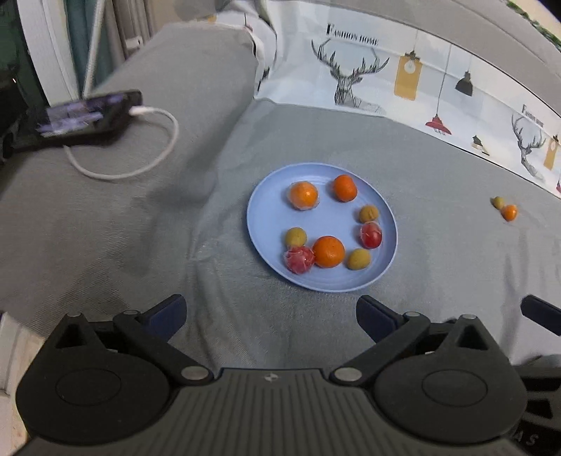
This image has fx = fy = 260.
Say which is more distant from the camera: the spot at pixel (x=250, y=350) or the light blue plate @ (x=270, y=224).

light blue plate @ (x=270, y=224)

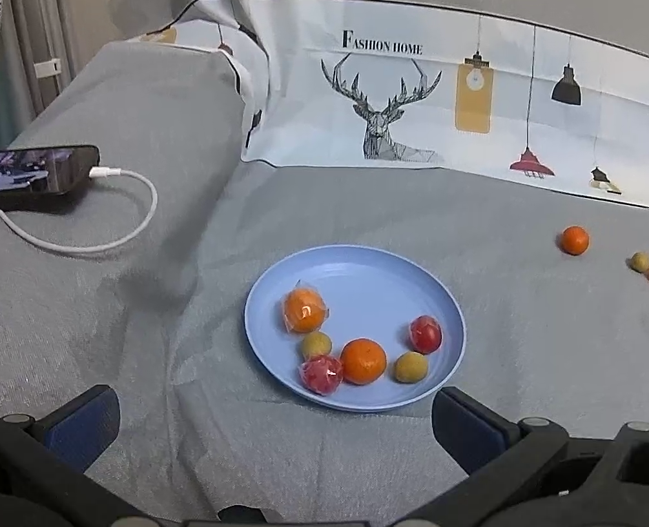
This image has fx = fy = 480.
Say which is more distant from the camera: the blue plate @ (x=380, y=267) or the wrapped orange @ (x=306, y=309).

blue plate

